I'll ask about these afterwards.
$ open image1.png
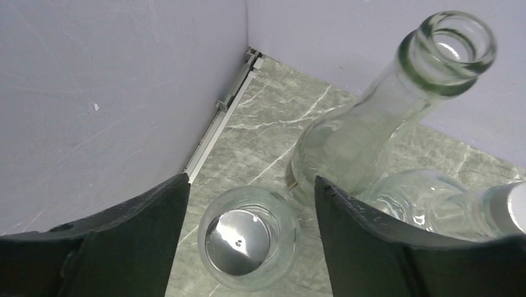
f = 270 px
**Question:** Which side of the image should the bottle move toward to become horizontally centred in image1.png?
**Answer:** left

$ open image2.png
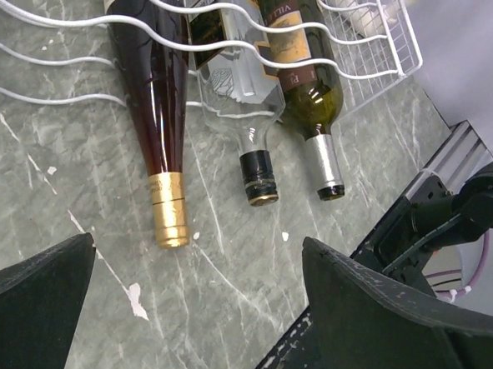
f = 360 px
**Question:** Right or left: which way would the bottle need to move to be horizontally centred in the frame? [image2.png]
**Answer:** right

